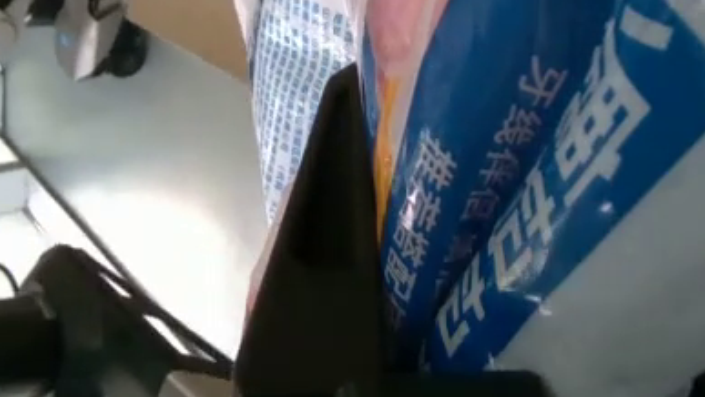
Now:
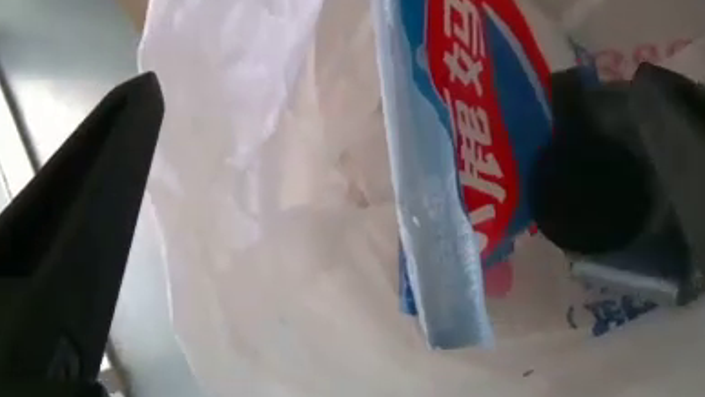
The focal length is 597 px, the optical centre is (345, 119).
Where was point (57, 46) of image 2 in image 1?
[96, 149]
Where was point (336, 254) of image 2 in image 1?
hidden
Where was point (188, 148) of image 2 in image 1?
hidden
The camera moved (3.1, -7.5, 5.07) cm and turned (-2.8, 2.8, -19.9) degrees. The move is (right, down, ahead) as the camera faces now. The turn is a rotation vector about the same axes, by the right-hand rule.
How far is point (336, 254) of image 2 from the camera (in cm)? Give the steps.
Match in image 1: hidden, so can't triangulate
Depth ≈ 30.5 cm
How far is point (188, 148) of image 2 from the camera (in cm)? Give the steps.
Match in image 1: hidden, so can't triangulate
Depth ≈ 19.7 cm
